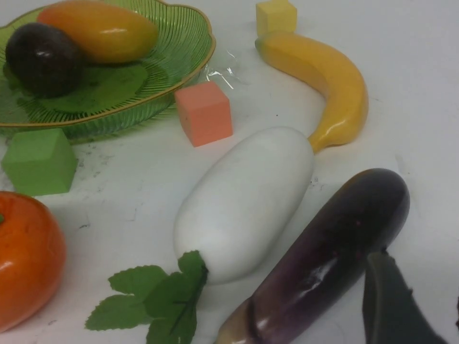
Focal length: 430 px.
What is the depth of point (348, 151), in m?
0.337
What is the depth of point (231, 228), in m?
0.224
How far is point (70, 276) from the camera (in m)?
0.266
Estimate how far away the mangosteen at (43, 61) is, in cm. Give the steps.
Real span: about 6.0 cm
Opposite edges: (21, 84), (69, 36)
Span in pixels = sqrt((69 - 21)^2 + (84 - 36)^2) = 68 px
Distance from the camera = focal length * real span / span in pixels = 430 * 6.0 / 68 = 37.9 cm
